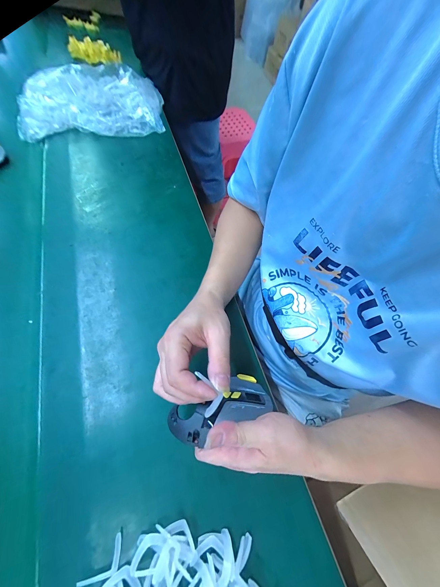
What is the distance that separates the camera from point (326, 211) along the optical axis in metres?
0.223

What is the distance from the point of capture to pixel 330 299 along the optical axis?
284mm

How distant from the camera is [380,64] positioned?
16.3cm

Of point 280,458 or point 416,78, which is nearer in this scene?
point 416,78

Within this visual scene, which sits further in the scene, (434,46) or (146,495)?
(146,495)

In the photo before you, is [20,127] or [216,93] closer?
[20,127]

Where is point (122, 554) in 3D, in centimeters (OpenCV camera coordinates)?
(-10.3, 27.6, 23.3)

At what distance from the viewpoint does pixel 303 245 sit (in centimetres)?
26.3

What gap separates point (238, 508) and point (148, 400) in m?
0.168

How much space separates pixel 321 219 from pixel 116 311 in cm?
31.8

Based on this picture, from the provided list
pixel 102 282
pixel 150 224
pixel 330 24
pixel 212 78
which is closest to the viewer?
pixel 330 24

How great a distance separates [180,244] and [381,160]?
32.6 centimetres

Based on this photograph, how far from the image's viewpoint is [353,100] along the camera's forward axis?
0.591 feet

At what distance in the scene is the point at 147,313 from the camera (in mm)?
360

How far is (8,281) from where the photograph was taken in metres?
0.401

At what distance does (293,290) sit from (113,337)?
0.923 ft

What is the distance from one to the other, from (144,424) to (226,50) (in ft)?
3.096

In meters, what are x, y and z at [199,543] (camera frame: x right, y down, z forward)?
(-0.022, 0.274, 0.241)

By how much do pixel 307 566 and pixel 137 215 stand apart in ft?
1.866

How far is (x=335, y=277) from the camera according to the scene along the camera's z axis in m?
0.255

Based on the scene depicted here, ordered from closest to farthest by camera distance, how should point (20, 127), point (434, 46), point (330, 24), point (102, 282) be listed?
point (434, 46)
point (330, 24)
point (102, 282)
point (20, 127)

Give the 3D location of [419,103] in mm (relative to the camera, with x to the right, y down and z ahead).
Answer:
(137, -131, 152)

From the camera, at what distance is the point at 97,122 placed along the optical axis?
0.559 meters
